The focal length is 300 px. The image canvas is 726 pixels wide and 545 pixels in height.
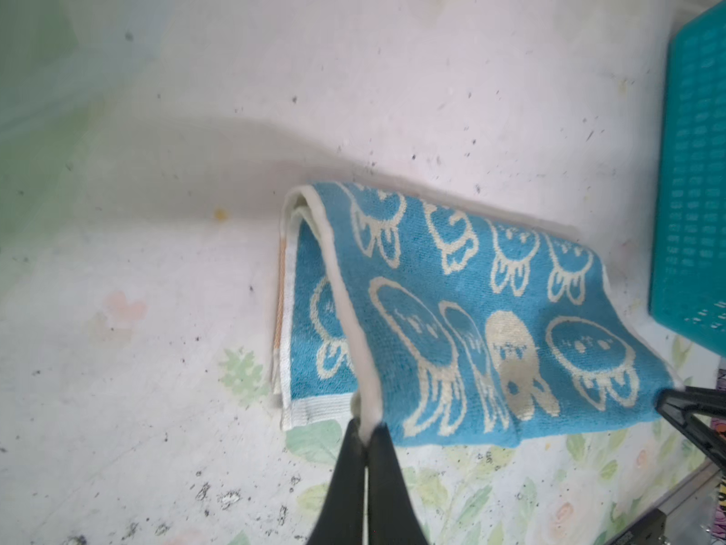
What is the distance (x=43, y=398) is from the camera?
0.461ft

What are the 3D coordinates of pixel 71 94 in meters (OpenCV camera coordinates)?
(-0.122, -0.070, 0.128)

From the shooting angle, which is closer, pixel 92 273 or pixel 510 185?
pixel 92 273

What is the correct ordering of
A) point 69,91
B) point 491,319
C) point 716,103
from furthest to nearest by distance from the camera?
point 716,103 > point 491,319 > point 69,91

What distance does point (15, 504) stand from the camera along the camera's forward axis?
14.3 centimetres

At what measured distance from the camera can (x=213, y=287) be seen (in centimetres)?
16.1

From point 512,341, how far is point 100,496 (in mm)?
247

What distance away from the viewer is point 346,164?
0.585 feet

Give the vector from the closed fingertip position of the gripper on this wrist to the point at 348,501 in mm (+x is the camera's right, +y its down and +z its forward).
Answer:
(-4, -3, -30)

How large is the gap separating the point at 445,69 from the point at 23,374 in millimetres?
267

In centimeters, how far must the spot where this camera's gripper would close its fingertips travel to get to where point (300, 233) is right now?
10.3

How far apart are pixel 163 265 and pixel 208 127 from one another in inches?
2.61

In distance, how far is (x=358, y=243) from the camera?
14.6 centimetres

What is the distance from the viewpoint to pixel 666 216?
0.308 metres

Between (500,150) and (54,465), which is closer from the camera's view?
(54,465)

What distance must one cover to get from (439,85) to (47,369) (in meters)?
0.251

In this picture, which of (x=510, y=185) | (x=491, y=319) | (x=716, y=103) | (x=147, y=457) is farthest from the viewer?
(x=716, y=103)

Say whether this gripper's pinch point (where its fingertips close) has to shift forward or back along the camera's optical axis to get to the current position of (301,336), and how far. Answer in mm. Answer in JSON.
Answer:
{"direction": "forward", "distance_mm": 77}

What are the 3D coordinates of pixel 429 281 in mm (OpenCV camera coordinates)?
(40, 5, 184)

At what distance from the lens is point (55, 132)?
0.128m

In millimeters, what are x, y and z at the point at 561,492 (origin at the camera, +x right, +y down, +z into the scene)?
(210, 215, 325)

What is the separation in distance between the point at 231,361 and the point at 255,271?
4.8 cm

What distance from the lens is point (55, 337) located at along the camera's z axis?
0.455ft

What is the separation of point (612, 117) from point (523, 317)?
201 mm

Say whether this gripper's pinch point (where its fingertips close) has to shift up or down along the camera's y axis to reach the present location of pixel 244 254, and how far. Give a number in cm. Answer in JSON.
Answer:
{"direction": "up", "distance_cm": 5.7}

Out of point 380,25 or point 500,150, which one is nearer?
point 380,25

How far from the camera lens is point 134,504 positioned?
6.40 inches
